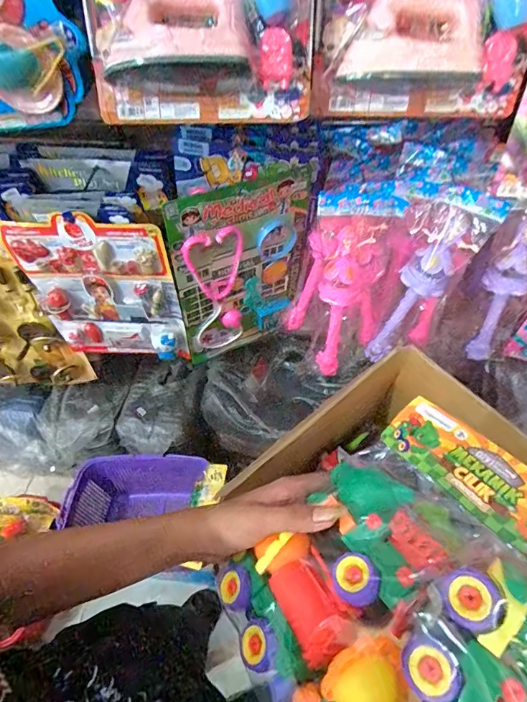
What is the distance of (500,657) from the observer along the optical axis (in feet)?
0.798

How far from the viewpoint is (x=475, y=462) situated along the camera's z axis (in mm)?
339

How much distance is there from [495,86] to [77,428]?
1.284 meters

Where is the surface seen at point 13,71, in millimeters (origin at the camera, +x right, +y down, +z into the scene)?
(-306, -342, 489)

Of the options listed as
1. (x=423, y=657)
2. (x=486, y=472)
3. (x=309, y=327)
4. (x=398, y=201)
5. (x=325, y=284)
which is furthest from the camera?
(x=309, y=327)

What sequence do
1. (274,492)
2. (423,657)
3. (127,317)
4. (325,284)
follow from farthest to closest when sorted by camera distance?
1. (127,317)
2. (325,284)
3. (274,492)
4. (423,657)

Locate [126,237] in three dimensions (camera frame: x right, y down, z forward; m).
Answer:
(-0.250, -0.207, 0.728)

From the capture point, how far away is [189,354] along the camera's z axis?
3.138 feet

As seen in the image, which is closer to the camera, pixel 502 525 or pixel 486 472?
pixel 502 525

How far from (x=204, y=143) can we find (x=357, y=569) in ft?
2.397

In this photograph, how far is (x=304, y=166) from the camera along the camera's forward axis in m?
0.705

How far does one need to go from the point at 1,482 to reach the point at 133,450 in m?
0.979

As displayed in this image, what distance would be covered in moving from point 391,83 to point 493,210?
0.266m

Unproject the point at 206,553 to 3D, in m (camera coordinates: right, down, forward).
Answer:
(-0.052, 0.186, 0.367)

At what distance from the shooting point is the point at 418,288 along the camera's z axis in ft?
2.303

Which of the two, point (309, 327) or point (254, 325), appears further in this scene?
point (309, 327)

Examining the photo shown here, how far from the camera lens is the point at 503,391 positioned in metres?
1.035

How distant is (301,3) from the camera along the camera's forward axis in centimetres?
39.2

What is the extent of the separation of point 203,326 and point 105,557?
0.567 m

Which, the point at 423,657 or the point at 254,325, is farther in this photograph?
the point at 254,325

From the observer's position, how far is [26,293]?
88.2cm

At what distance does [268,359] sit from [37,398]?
0.775m

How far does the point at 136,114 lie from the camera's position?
17.82 inches
